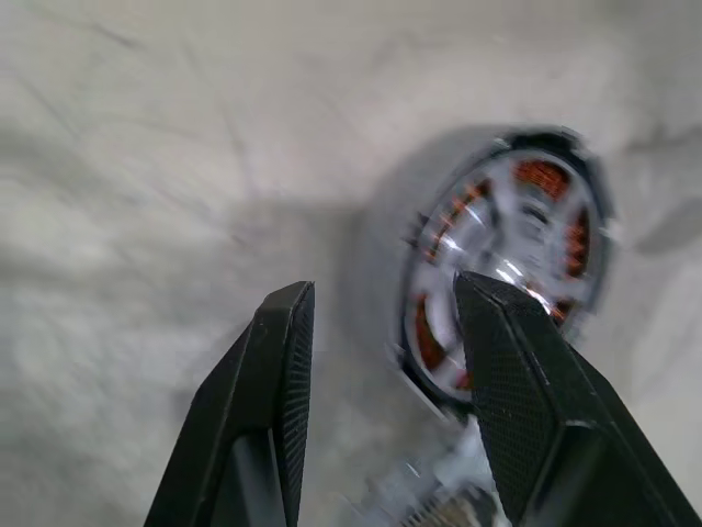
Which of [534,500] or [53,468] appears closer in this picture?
[534,500]

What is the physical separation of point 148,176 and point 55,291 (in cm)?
3.5

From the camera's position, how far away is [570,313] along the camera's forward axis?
0.146m

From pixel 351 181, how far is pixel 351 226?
0.045 ft

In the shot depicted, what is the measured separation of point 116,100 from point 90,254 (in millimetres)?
37

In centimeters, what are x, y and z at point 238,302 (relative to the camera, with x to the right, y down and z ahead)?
(-3.0, 1.1, 12.3)

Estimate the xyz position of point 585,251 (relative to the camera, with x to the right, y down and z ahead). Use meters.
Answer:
(0.080, -0.004, 0.144)

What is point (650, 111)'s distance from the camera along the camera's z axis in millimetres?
206

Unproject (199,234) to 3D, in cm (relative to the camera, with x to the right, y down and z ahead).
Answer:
(-3.9, -0.8, 11.4)

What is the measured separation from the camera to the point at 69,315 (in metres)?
0.104

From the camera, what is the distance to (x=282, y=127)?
0.118 m

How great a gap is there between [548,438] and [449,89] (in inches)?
4.61

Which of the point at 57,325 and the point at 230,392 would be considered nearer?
the point at 230,392

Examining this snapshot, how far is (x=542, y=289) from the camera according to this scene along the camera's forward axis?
14.1cm

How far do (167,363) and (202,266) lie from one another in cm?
2.8

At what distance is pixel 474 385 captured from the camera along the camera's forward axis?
0.087 meters

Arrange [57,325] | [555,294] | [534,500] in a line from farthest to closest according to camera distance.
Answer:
[555,294] > [57,325] > [534,500]

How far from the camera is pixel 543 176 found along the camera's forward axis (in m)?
0.131

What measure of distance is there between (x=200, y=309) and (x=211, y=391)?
0.056m

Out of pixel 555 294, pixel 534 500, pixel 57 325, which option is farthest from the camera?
pixel 555 294

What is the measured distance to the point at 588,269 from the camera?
0.478 ft

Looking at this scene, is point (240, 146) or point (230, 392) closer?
point (230, 392)

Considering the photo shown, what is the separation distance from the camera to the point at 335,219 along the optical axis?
0.131 m
